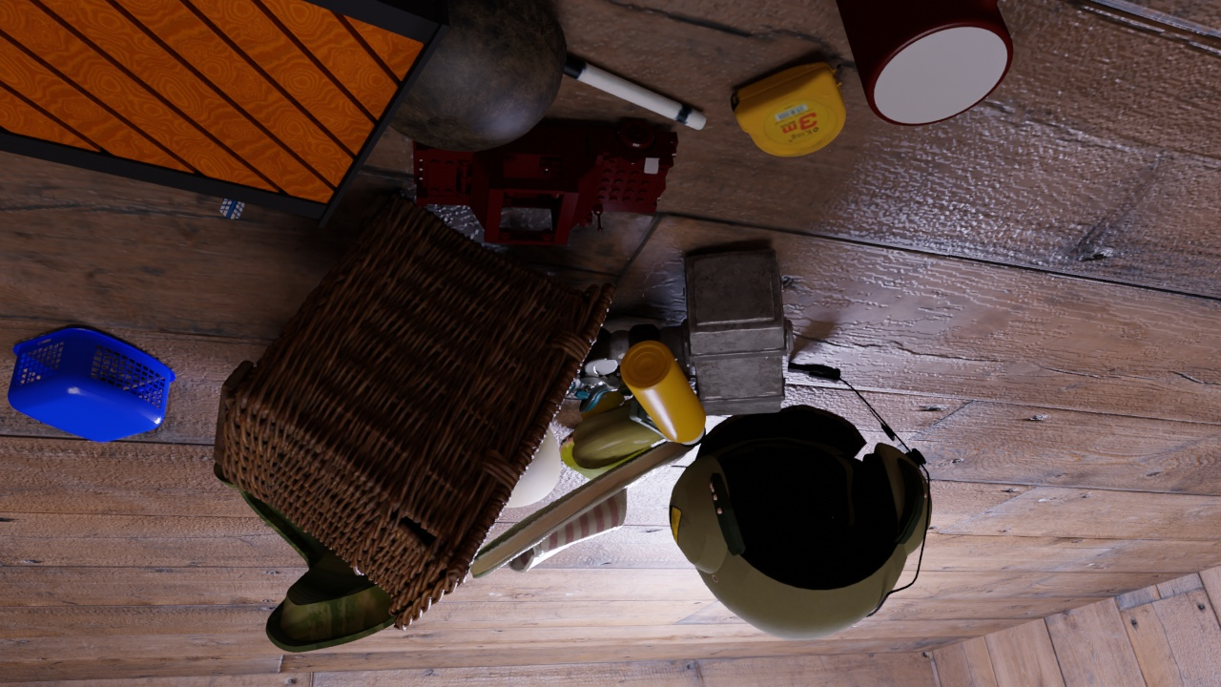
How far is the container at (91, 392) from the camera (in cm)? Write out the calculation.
Edges: (12, 349), (167, 401)
Physical size: about 14.4 cm
Apparent size = sqrt((167 - 12)^2 + (401 - 349)^2) = 163 px
Focal length: about 880 px
Distance from the camera = focal length * physical size / apparent size = 880 * 14.4 / 163 = 77.7 cm
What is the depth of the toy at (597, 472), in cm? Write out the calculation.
Edges: (563, 439), (644, 451)
Physical size: about 9.6 cm
Apparent size = sqrt((644 - 563)^2 + (451 - 439)^2) = 82 px
Distance from the camera = focal length * physical size / apparent size = 880 * 9.6 / 82 = 103.0 cm
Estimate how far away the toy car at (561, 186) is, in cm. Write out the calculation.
Edges: (412, 167), (674, 162)
Physical size: about 17.1 cm
Apparent size = sqrt((674 - 412)^2 + (167 - 162)^2) = 262 px
Distance from the camera = focal length * physical size / apparent size = 880 * 17.1 / 262 = 57.4 cm
